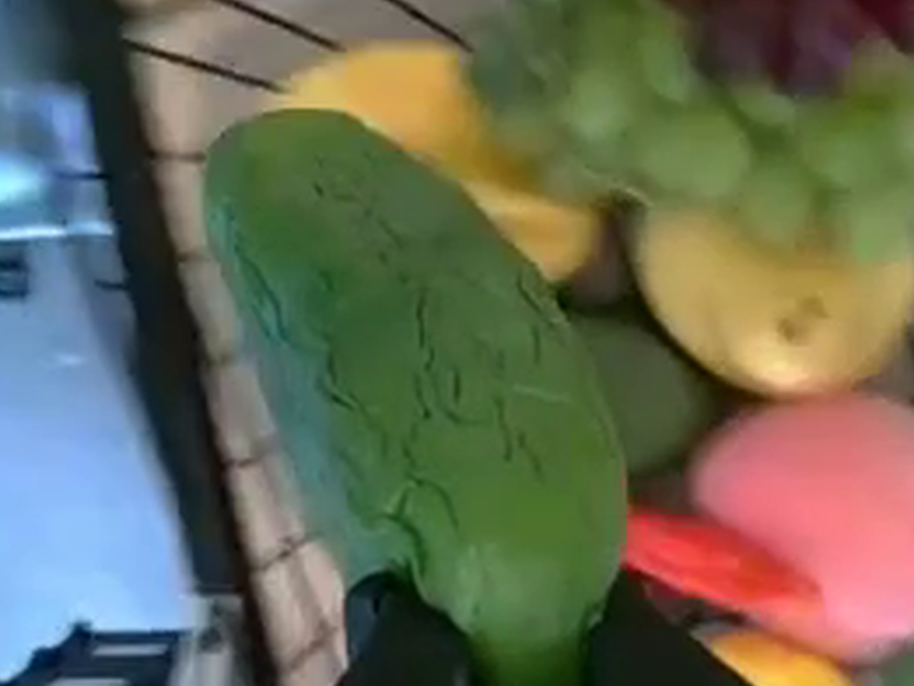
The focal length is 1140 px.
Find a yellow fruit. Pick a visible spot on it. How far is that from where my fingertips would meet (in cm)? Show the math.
Where the fingertips would meet: pixel (509, 629), depth ≈ 10.9 cm
Yellow fruit: pixel (789, 316), depth ≈ 26.6 cm
Ahead = object depth - fingertip depth = 26.6 - 10.9 = 15.7 cm
Right of the fingertips ≈ 8.1 cm
Down from the fingertips ≈ -4.7 cm
Distance = sqrt(ahead^2 + right^2 + down^2) = sqrt(15.7^2 + 8.1^2 + (-4.7)^2) = 18.3 cm
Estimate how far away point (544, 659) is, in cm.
9.4
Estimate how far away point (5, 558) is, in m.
1.386
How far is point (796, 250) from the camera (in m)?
0.259
